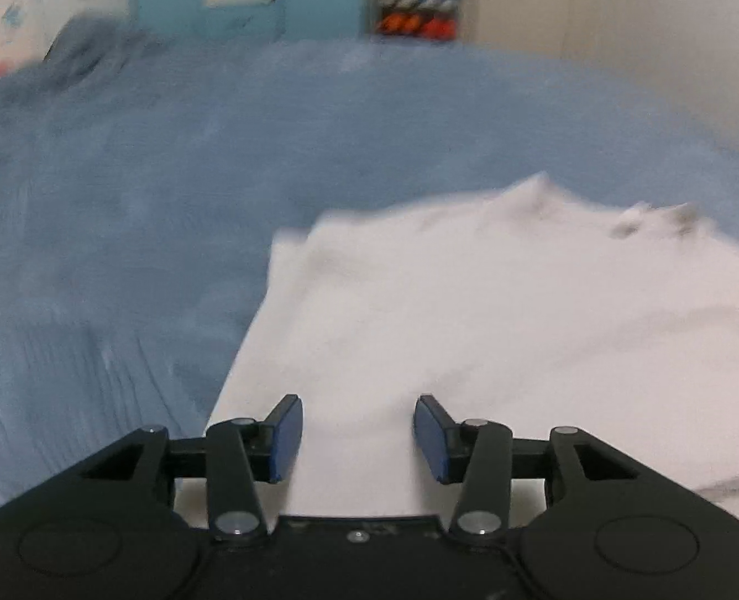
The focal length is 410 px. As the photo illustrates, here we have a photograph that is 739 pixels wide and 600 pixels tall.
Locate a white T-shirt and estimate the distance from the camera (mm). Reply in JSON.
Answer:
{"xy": [489, 309], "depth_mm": 215}

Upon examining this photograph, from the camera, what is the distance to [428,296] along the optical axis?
0.725 ft

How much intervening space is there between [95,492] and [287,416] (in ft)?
0.23

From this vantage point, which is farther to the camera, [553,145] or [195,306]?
[553,145]

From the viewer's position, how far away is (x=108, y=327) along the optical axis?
0.661 feet

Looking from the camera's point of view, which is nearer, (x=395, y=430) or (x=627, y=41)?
(x=395, y=430)

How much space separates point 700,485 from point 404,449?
0.472 feet

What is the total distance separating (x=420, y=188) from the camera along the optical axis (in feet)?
1.12

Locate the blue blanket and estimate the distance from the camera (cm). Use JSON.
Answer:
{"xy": [102, 210], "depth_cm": 30.1}

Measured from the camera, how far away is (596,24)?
5.930ft

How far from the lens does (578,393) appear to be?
0.559 feet

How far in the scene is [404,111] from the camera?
1.731 feet

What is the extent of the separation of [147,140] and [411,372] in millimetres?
445

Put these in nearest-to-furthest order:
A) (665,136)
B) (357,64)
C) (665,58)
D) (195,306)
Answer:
(195,306)
(665,136)
(357,64)
(665,58)

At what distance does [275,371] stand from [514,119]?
1.748 feet

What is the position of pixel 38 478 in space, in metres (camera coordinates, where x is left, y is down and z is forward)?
(0.140, 0.074, 0.121)

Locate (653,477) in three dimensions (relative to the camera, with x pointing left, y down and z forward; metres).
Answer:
(-0.061, 0.037, 0.067)

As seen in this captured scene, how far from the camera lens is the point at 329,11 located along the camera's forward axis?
1.53 metres

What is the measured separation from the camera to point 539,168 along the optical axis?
0.40 meters
